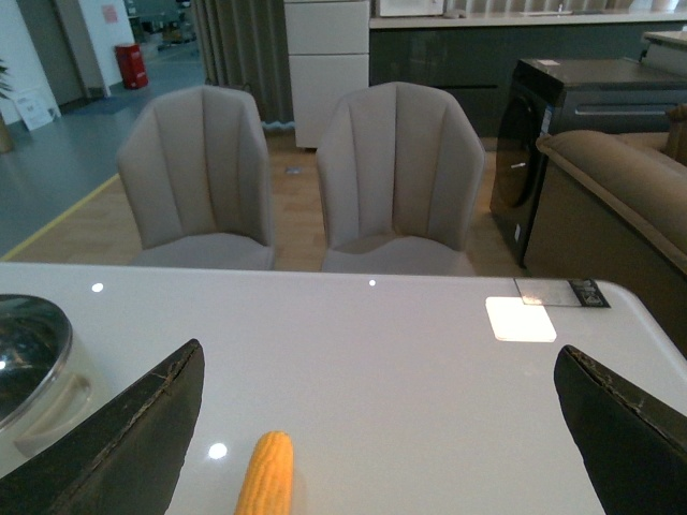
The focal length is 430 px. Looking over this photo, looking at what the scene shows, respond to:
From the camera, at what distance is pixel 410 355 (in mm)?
593

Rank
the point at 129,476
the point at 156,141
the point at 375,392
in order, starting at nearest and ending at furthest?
the point at 129,476, the point at 375,392, the point at 156,141

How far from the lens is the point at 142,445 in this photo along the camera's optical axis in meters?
0.074

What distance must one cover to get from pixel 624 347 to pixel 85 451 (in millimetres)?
699

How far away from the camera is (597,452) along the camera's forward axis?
8.6 cm

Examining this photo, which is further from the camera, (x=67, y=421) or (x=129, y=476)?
(x=67, y=421)

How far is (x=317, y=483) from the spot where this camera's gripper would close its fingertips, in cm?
37.9

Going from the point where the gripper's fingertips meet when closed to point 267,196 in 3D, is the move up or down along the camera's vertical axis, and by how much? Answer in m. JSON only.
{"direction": "up", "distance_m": 0.218}

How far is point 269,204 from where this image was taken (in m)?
1.294

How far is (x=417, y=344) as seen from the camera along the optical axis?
2.006ft

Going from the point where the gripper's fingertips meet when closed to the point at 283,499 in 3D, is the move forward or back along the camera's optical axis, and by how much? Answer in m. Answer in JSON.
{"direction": "forward", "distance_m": 0.270}

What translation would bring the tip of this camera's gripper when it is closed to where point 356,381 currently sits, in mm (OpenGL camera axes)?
(9, -132, -454)

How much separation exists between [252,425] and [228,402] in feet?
0.171

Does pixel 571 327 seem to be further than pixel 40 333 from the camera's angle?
Yes

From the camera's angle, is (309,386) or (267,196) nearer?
(309,386)

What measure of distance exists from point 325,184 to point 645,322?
0.806 m

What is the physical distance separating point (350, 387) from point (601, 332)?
1.268 ft

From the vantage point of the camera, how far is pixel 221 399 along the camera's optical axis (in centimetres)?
52.4

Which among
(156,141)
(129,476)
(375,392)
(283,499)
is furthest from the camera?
(156,141)

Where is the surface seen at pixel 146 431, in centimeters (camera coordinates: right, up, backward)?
(-3.5, -3.0, -7.5)

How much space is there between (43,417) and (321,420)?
272 millimetres

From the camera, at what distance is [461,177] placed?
1150 mm

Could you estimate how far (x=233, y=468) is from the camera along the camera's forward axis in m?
0.433

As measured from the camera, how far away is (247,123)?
1165 mm

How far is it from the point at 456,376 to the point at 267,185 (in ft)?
2.866

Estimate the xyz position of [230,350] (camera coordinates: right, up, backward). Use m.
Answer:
(-0.162, -0.125, -0.609)

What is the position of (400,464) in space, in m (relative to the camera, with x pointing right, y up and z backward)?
(0.060, -0.213, -0.449)
